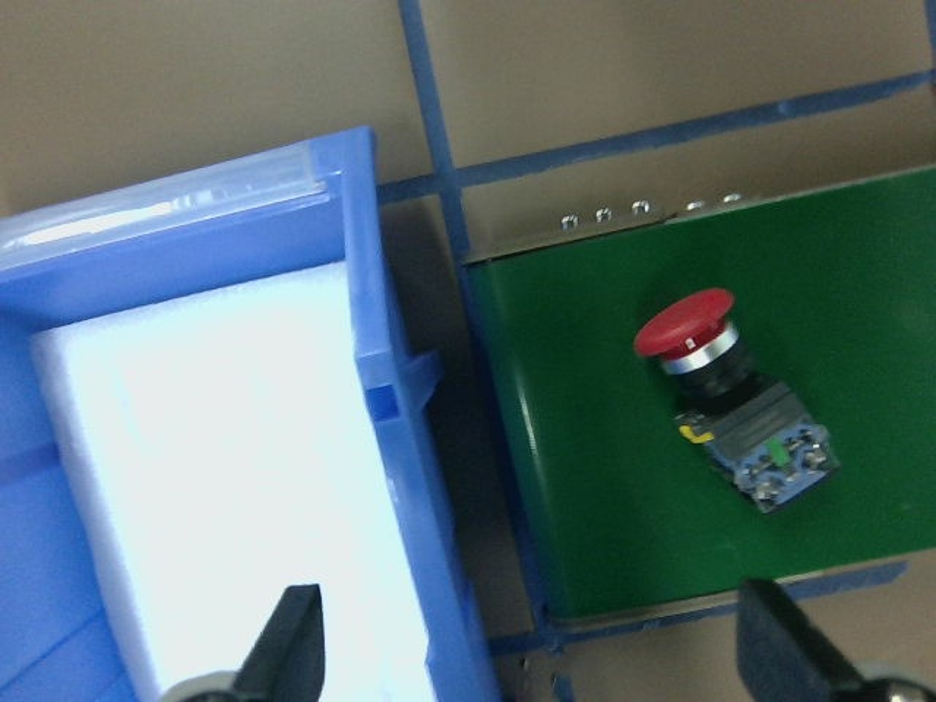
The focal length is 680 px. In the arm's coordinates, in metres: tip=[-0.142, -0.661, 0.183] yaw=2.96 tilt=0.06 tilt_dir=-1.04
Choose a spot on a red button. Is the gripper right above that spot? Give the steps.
Red button: pixel (691, 322)
Where the gripper would land: (513, 476)
Offset right in the picture ≈ 0.066 m
Offset up in the picture ≈ 0.063 m
Picture right, in the arm's axes = (cos(yaw), sin(yaw)) = (cos(2.96), sin(2.96)) = (-0.984, 0.181)
Picture up, in the arm's axes = (-sin(yaw), cos(yaw)) = (-0.181, -0.984)
Move = offset right × picture right + offset up × picture up = 0.066 × (-0.984, 0.181) + 0.063 × (-0.181, -0.984) = (-0.076, -0.050) m
Target = tip + move = (-0.142, -0.661) + (-0.076, -0.050) = (-0.218, -0.711) m
Length of the move = √((-0.076)² + (-0.050)²) = 0.091 m
Lined up (within 0.02 m)? 0.091 ≥ 0.02, so no
